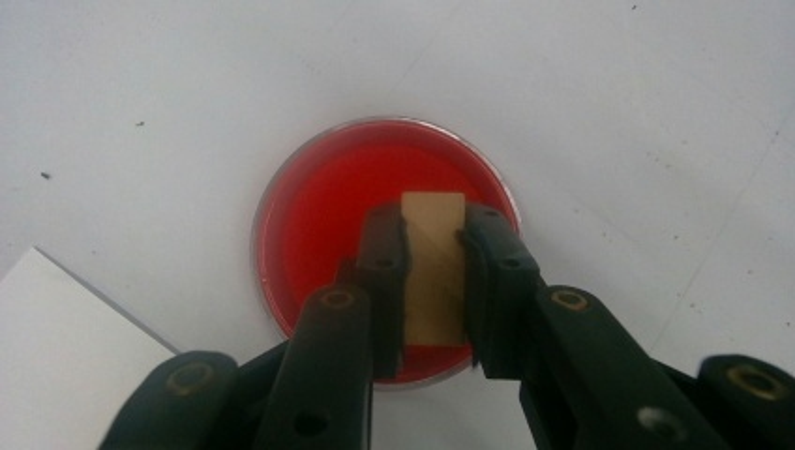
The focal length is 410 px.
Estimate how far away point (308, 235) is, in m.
0.12
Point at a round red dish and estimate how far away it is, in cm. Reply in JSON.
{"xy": [375, 158], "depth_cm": 12.3}
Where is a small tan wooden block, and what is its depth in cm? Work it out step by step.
Position in the image: (432, 210)
Edge pixels: (433, 194), (433, 344)
Size in pixels = 344 - 194 = 150 px
Real size ≈ 3.4 cm
Distance = focal length * real size / size in pixels = 410 * 3.4 / 150 = 9.3 cm
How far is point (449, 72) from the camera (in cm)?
14.3
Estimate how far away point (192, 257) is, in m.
0.13
